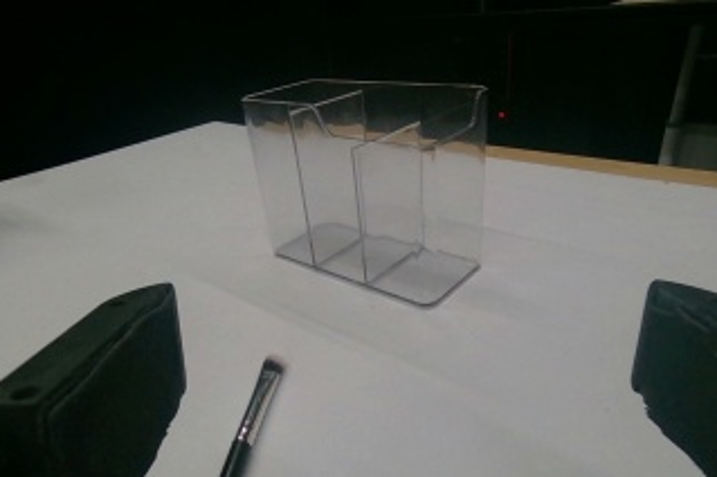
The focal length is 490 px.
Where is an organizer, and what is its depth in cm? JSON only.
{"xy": [369, 149], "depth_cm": 23.1}
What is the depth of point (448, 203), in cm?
23.9
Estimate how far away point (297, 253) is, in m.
0.310
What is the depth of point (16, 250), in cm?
37.4
